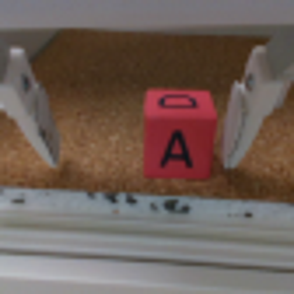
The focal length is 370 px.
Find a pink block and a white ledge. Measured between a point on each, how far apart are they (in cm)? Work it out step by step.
Pink block: pixel (183, 131), depth ≈ 17.8 cm
White ledge: pixel (141, 211), depth ≈ 18.9 cm
Gap across the image ≈ 4.6 cm
Depth gap = 18.9 − 17.8 = 1.1 cm
Straight-line distance = √(gap across the image² + depth gap²) = √(4.6² + 1.1²) = 4.7 cm
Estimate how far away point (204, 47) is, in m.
0.40
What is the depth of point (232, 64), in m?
0.35
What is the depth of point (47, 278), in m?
0.16
